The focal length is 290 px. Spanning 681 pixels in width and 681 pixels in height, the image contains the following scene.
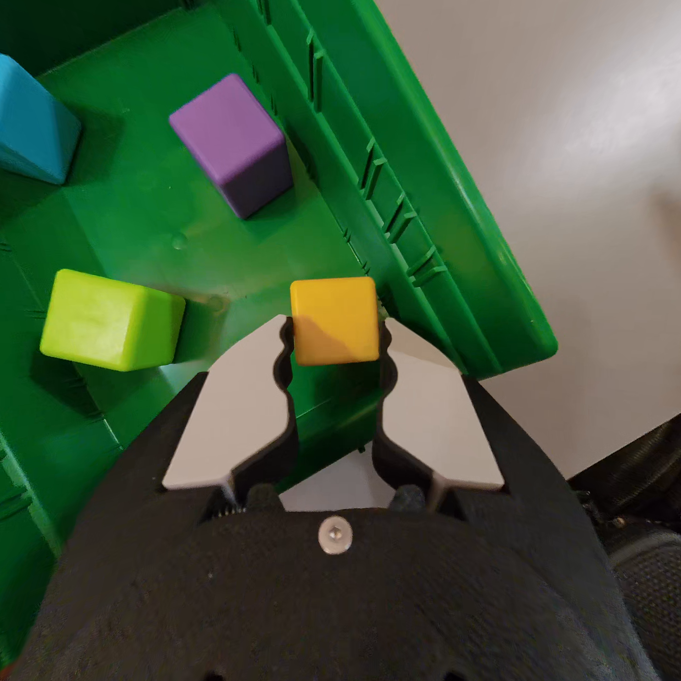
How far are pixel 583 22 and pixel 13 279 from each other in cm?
39.9

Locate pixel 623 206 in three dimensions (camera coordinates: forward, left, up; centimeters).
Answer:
(19.2, -19.0, 9.0)

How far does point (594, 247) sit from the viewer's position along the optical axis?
7.50 inches

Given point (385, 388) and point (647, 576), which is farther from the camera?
point (647, 576)

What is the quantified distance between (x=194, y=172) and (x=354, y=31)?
131 millimetres

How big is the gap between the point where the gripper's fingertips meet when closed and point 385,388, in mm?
51

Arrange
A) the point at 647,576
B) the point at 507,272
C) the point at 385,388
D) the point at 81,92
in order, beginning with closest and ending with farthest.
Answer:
the point at 507,272, the point at 385,388, the point at 647,576, the point at 81,92

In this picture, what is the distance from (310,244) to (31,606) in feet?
0.668

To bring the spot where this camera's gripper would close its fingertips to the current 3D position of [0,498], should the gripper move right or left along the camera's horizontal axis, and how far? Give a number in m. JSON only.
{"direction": "left", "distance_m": 0.136}

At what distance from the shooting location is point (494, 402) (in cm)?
8.2

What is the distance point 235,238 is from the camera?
17.9 cm

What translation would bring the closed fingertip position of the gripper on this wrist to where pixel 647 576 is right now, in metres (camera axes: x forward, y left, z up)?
(0.002, -0.158, -0.130)

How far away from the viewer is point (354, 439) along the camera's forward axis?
131 millimetres

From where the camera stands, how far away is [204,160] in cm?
13.6

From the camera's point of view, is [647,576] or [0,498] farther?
[647,576]

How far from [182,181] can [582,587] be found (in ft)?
0.776

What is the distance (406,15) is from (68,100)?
8.75 inches

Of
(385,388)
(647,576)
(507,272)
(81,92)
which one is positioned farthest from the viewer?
(81,92)

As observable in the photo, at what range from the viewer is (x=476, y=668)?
0.037 m

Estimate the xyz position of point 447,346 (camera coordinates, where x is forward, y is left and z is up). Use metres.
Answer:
(0.134, -0.050, -0.003)

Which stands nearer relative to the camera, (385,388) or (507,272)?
(507,272)

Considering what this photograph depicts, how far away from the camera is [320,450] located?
0.131 m

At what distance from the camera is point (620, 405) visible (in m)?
0.188

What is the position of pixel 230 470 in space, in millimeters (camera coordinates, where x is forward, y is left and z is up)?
(64, 25, -29)

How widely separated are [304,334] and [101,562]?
9.8cm

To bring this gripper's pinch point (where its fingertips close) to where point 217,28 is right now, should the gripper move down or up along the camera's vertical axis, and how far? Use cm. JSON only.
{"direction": "up", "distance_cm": 18.8}

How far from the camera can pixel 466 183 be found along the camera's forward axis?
8.2 cm
